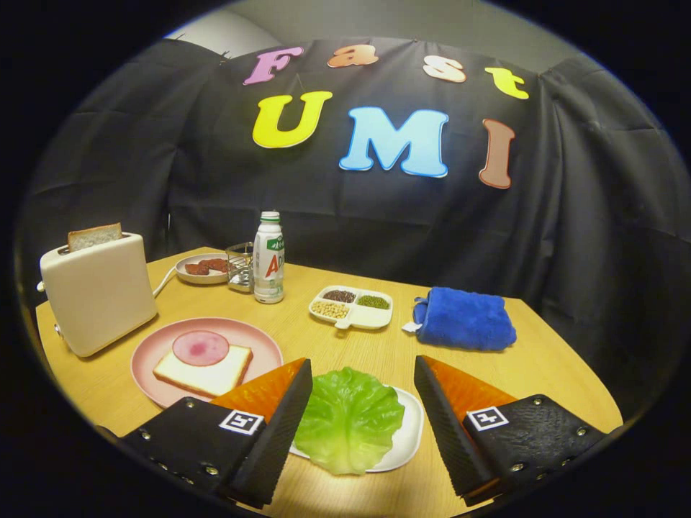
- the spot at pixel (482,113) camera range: 0.50 m
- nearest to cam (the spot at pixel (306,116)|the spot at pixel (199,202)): The spot at pixel (306,116)
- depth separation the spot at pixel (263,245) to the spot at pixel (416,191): 0.26 m
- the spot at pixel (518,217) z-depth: 0.61 m
